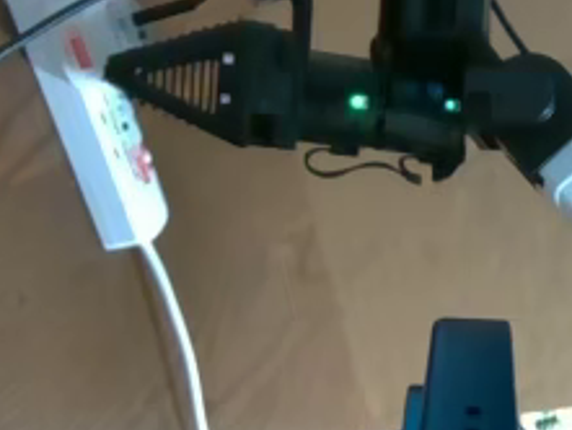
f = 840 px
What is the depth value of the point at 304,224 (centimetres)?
94.7
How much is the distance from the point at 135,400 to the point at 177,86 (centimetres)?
20.2
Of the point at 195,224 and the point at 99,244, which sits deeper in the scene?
point at 195,224
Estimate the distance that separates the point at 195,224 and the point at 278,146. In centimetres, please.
20.8
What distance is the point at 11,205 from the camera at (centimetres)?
48.5
